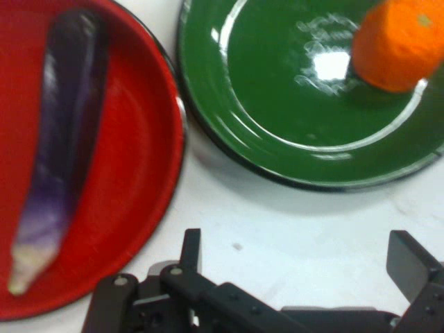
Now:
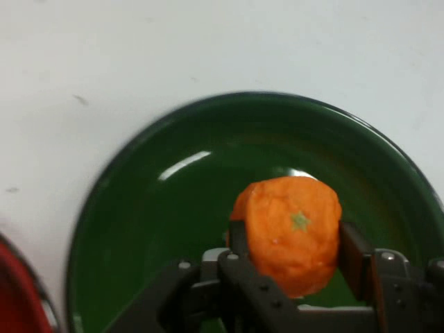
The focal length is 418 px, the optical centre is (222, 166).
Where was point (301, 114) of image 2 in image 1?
out of view
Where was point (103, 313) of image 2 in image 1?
[203, 72]
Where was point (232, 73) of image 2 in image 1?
out of view
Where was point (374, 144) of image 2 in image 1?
out of view
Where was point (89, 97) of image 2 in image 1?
out of view
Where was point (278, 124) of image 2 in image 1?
out of view
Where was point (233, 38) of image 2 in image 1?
out of view
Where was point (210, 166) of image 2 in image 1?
out of view
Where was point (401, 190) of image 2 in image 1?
out of view
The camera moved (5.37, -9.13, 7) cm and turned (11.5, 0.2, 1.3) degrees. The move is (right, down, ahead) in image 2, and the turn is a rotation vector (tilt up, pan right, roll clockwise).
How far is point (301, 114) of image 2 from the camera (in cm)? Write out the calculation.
In image 1: out of view, so can't triangulate
Estimated depth ≈ 27.6 cm
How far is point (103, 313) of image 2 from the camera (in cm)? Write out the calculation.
In image 1: (203, 72)
Lens distortion: small
Without the rotation = (203, 72) rotated by (-11.5, -0.2, -1.3) degrees = (201, 158)
Disparity in y = 158 − 313 = -155 px
Pixels from centre = 158 − 166 = -8 px
Depth = (focal length × move down − pixels from centre × move ahead) / disparity = (418 × (-9.13) − (-8) × 7) / (-155) = (-3816.34 − (-56)) / (-155) = -3760.34 / (-155) = 24.3 cm
